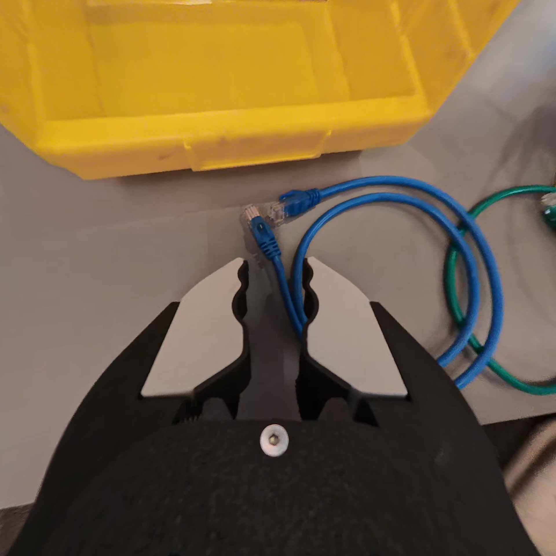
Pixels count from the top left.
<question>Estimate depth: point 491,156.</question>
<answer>8.1 inches</answer>
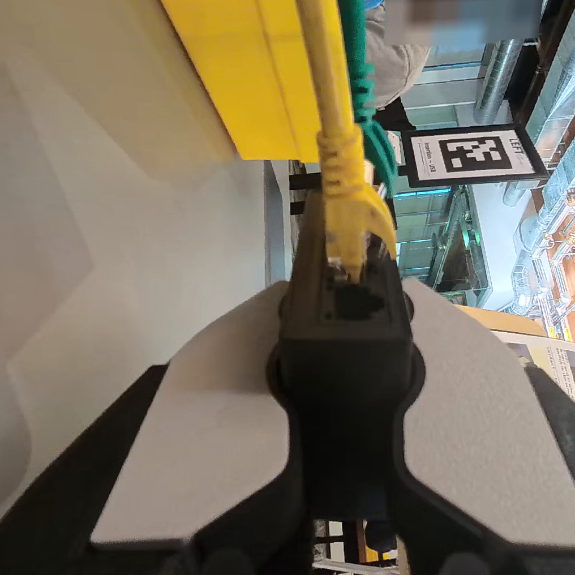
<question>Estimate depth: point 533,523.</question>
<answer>2.3 inches</answer>
